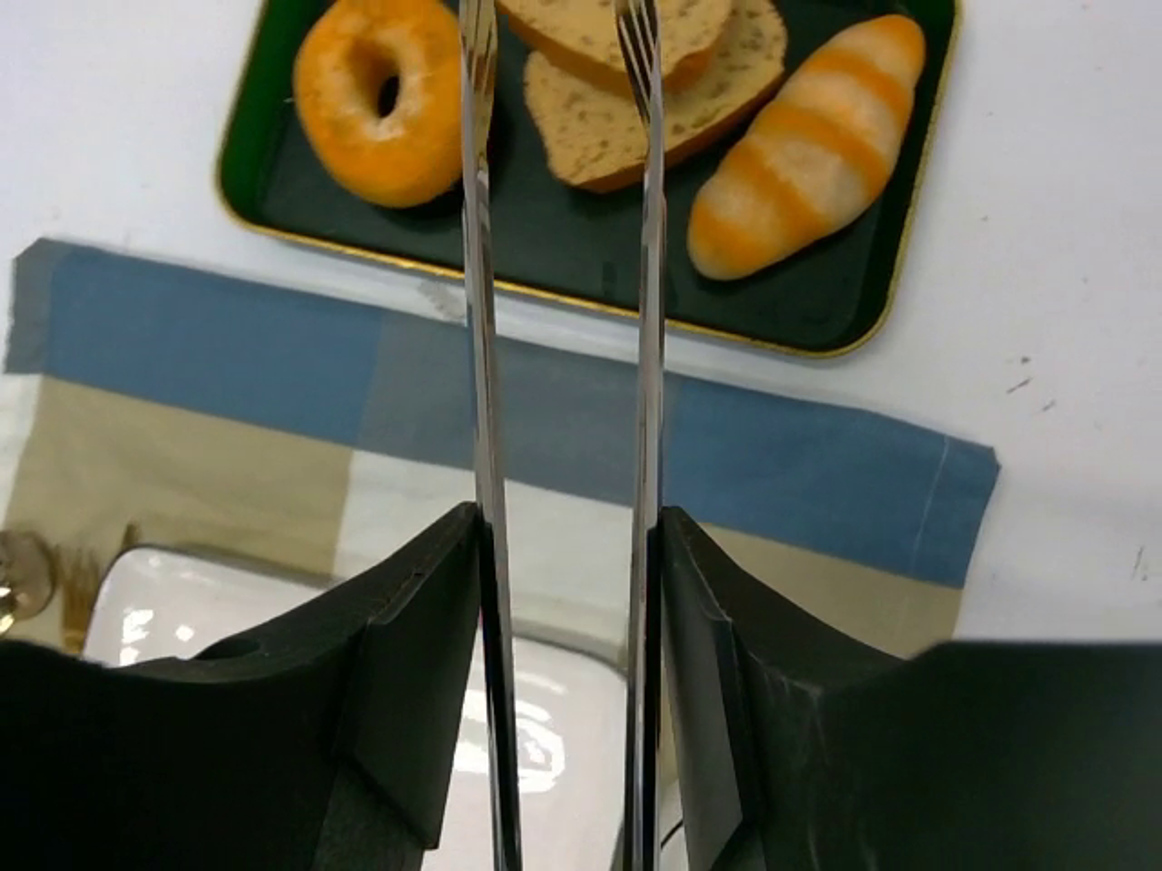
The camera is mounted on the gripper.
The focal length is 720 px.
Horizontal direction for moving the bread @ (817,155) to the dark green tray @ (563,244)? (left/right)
left

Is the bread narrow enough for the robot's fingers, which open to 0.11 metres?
yes

